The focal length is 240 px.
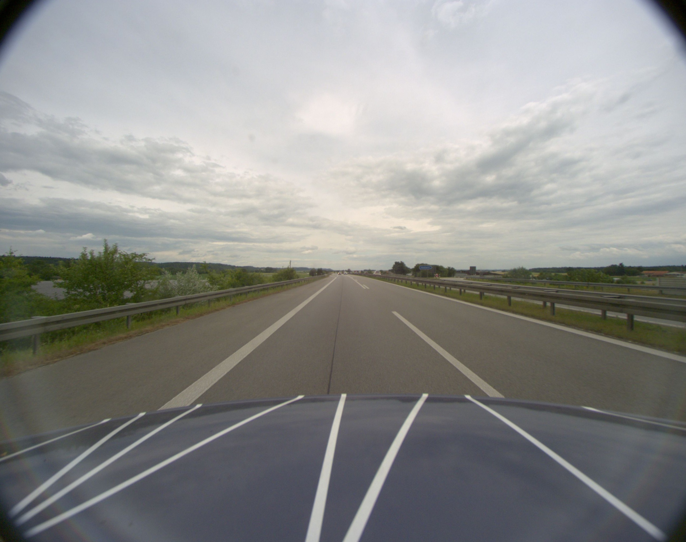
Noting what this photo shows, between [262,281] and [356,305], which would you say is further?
[262,281]

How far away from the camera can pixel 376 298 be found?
47.1 feet

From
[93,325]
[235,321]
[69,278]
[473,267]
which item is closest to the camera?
[93,325]

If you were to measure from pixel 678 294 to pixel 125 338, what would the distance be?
30687mm

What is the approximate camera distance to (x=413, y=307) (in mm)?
10822

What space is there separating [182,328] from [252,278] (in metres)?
14.6

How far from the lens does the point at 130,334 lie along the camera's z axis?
6.66 m

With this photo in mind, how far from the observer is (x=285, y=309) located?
10598mm

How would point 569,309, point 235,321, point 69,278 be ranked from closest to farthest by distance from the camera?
point 569,309 → point 235,321 → point 69,278

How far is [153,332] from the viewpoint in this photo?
22.2 feet

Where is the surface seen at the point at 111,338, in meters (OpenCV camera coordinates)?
(-6.10, 1.70, 6.31)

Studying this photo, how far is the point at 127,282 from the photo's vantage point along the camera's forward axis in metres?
10.4

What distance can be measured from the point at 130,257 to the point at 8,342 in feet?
27.0

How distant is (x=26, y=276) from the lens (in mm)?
9139

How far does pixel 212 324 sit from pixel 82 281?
697cm

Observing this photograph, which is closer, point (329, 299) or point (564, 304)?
point (564, 304)

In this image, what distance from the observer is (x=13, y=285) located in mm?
7373

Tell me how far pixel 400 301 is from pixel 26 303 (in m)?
15.0

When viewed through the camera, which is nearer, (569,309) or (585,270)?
(569,309)

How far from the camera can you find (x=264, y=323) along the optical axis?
7.88m

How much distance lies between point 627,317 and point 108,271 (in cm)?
1701

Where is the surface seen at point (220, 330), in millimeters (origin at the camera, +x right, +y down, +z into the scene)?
(-3646, 1665, 7061)

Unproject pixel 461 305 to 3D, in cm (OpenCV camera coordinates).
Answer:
(533, 145, 1091)
